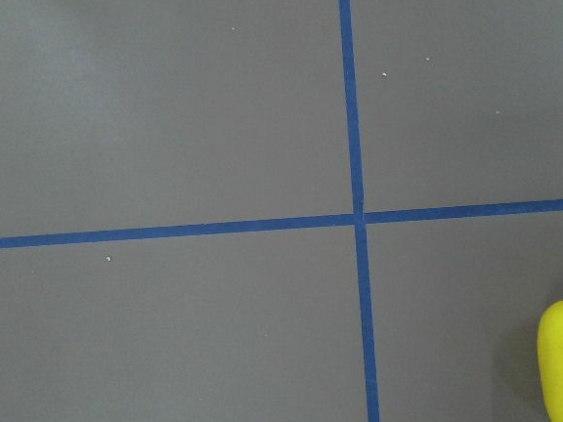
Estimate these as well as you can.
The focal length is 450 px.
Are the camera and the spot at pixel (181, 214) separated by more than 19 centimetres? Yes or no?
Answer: yes
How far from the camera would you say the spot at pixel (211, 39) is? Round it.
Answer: around 42 centimetres
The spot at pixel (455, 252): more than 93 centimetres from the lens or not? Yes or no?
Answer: no
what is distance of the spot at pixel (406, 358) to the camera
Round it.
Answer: around 38 centimetres
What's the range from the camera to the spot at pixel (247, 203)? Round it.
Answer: around 40 centimetres
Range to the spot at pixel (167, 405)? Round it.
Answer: around 40 centimetres
